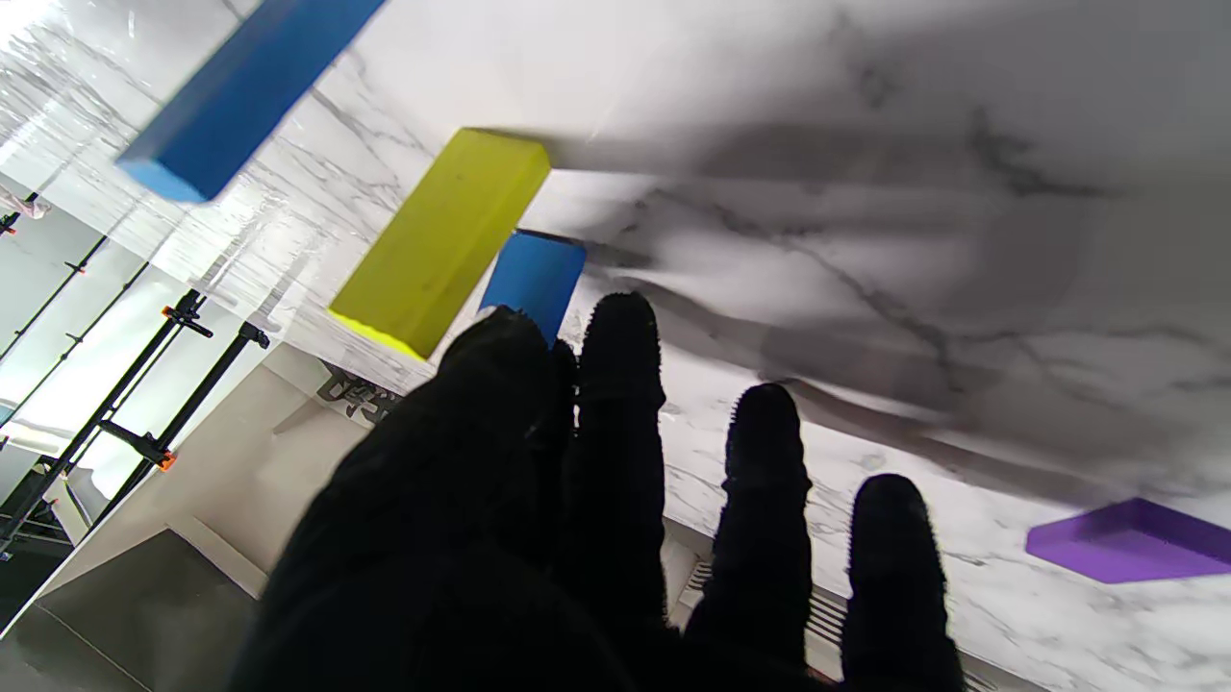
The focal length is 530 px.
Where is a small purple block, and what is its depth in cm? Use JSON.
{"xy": [1135, 541], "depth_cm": 10.6}
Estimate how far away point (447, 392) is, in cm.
7.0
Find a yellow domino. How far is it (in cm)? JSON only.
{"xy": [420, 270], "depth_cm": 8.9}
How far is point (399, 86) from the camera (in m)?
0.102
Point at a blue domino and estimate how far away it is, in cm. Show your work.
Position in the image: (189, 152)
Opposite edges: (217, 52), (284, 113)
Apparent size = sqrt((284 - 217)^2 + (113 - 52)^2) = 91 px
True size: about 1.1 cm
Depth = focal length * true size / apparent size = 530 * 1.1 / 91 = 6.4 cm
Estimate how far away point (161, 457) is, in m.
0.826
